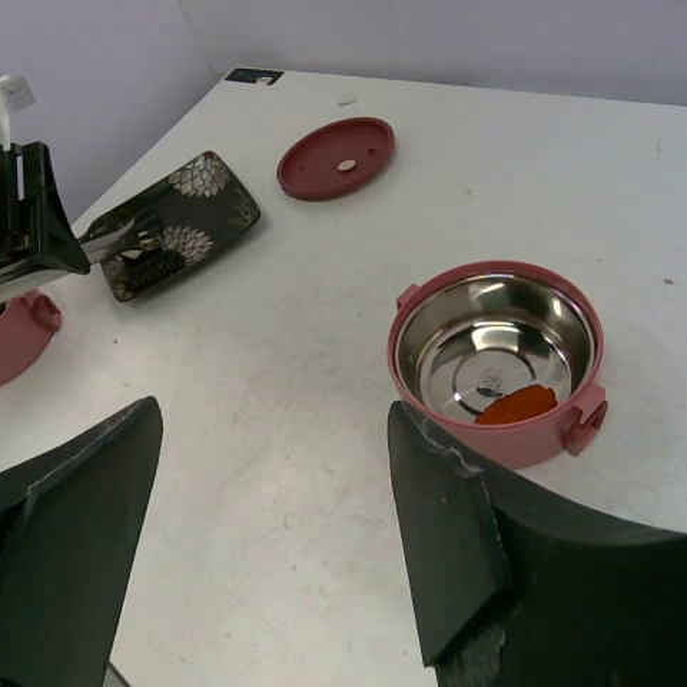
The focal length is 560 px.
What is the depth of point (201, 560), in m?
0.440
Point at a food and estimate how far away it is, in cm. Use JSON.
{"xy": [536, 400], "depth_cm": 40.4}
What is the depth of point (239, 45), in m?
0.877
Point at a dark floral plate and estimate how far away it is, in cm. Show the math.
Position in the image: (192, 213)
Opposite edges: (103, 270), (240, 185)
Apparent span = sqrt((240 - 103)^2 + (270 - 185)^2) = 161 px
True span: about 19.5 cm
Distance from the camera = focal length * true span / apparent span = 560 * 19.5 / 161 = 67.8 cm
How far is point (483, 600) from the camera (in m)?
0.079
